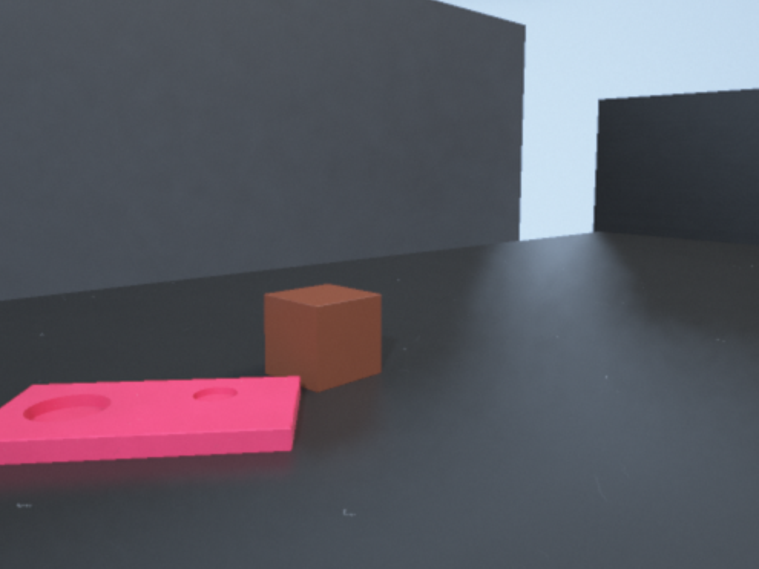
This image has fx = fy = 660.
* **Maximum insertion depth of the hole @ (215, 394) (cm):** 0.3 cm
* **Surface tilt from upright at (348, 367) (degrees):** 0 deg
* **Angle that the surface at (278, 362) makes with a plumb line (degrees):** 0 deg
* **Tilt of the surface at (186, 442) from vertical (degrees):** 0 deg
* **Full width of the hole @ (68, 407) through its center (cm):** 3.1 cm
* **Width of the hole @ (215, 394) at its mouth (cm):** 1.8 cm
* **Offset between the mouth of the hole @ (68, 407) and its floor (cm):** 0.5 cm
